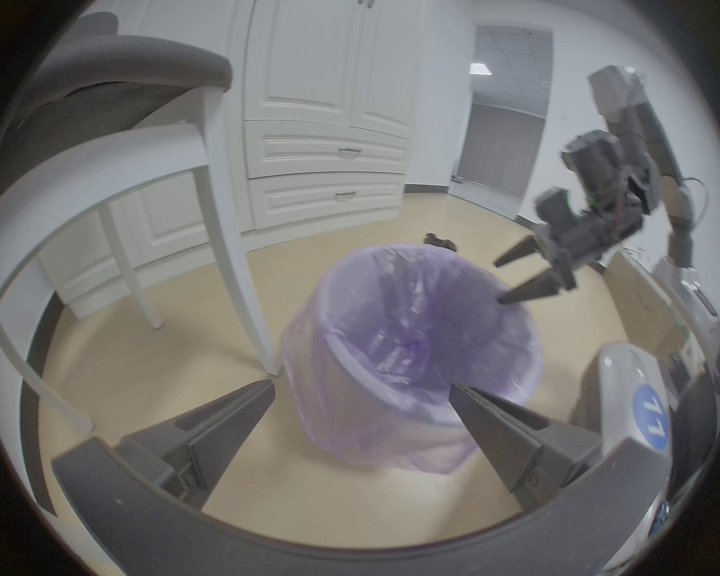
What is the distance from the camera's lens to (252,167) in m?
0.50

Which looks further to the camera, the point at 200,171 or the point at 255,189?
the point at 255,189

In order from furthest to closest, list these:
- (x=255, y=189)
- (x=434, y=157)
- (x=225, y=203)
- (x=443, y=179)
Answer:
(x=443, y=179) > (x=434, y=157) > (x=255, y=189) > (x=225, y=203)

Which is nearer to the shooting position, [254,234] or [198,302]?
[198,302]

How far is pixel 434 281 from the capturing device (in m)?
0.25

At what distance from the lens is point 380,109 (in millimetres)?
634

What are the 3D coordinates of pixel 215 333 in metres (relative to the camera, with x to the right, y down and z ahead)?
(-0.339, 0.107, 0.384)

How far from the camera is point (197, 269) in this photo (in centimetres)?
55.9

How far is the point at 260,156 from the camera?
1.637ft

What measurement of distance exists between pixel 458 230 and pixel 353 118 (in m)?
0.87

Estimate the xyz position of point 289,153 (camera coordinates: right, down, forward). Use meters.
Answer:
(-0.235, -0.452, 0.547)

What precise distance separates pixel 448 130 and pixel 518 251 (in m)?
2.30

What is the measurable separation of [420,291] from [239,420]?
0.24m

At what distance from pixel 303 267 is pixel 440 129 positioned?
81.79 inches

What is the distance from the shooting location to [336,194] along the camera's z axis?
30.18 inches

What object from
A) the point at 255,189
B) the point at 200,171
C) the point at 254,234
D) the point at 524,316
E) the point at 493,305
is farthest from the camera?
the point at 254,234

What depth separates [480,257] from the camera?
33.27 inches

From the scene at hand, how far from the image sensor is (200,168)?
4.69 inches

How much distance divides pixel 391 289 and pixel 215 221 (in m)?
0.21

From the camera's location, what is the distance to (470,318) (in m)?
0.23

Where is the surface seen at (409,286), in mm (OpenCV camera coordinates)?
(67, -3, 254)

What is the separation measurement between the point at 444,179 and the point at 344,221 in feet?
6.30

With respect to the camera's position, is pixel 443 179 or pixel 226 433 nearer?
pixel 226 433
